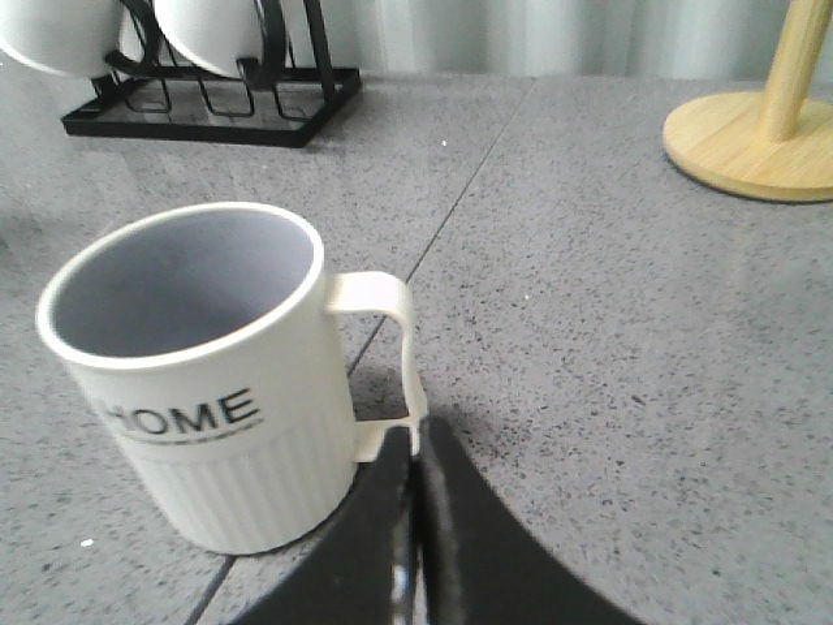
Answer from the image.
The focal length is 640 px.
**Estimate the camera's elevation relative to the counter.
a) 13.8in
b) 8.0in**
b)

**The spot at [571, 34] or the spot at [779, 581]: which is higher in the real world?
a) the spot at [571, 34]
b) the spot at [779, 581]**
a)

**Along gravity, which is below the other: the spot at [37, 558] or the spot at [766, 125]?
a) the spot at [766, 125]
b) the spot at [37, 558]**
b)

